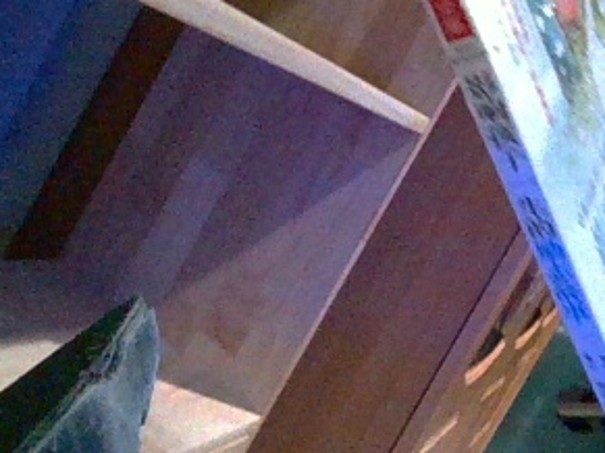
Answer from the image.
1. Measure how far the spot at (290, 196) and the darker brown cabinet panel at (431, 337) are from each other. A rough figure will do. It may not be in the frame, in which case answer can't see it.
about 23 cm
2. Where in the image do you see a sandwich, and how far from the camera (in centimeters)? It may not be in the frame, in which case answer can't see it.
can't see it
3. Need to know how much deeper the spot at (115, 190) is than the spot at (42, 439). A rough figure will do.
about 81 cm
